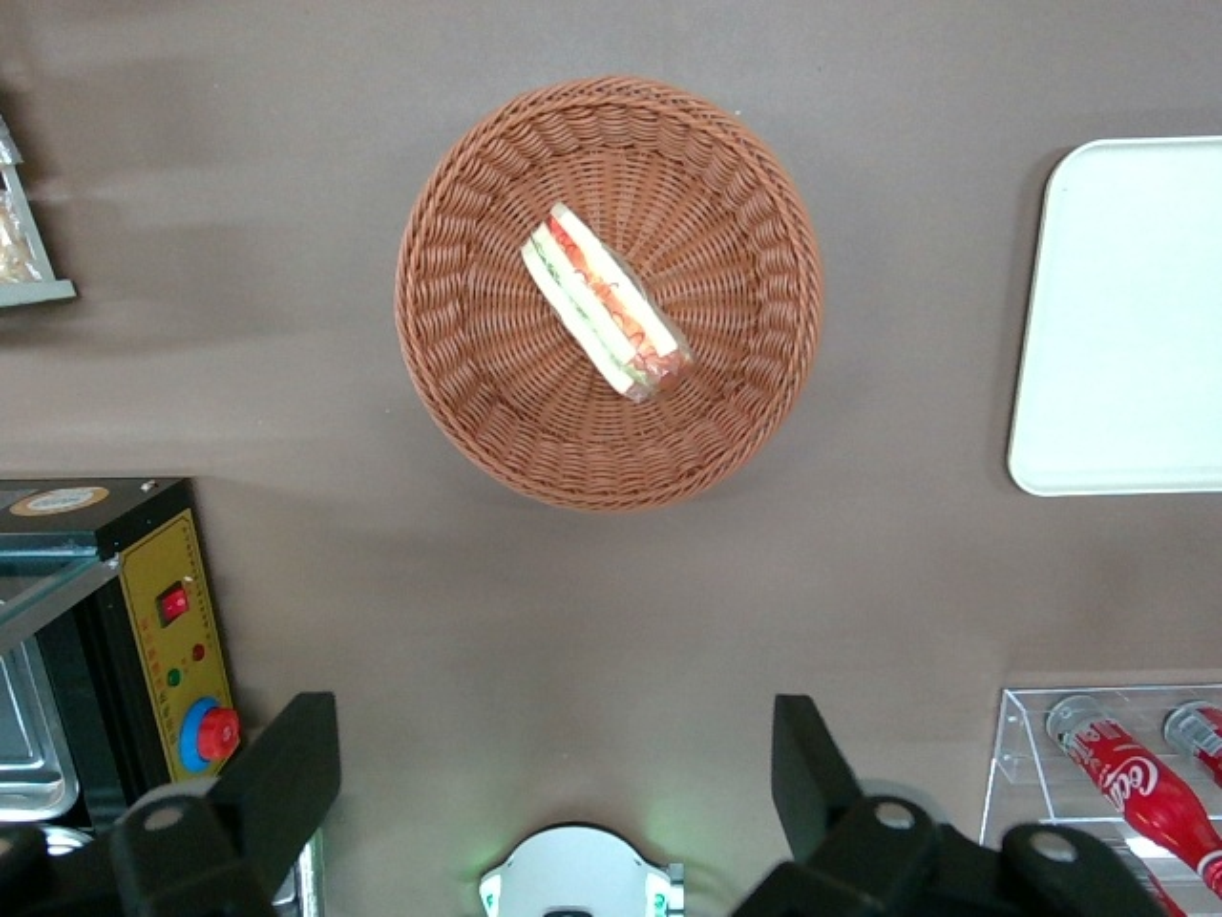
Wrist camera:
Comparing the round reddish-brown wicker basket @ (x=480, y=383) with the sandwich, is it an error to call the round reddish-brown wicker basket @ (x=480, y=383) the larger one?
No
Would placing the sandwich require less free space than placing the round reddish-brown wicker basket @ (x=480, y=383)?
Yes
Pushing the cream-white tray @ (x=1127, y=325) rightward: does that bring it nearer the image centre?
No
